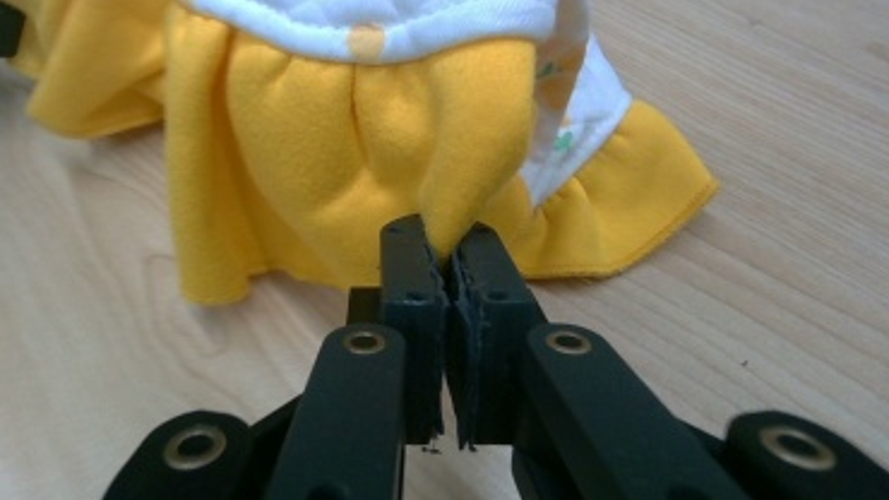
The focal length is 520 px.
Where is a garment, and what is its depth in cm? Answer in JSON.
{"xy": [376, 78], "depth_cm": 9.6}
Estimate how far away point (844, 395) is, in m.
0.12
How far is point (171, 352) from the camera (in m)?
0.15
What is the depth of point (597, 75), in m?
0.15
